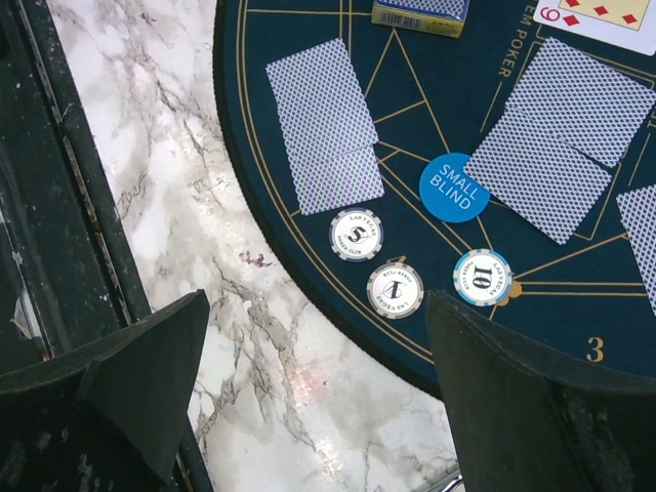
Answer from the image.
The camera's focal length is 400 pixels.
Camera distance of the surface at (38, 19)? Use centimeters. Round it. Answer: Estimated at 34 centimeters.
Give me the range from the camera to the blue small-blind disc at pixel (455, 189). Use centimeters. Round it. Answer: Roughly 28 centimeters.
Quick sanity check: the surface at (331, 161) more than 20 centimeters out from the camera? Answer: yes
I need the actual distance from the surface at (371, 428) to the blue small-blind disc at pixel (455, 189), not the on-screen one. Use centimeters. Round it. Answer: Around 18 centimeters.
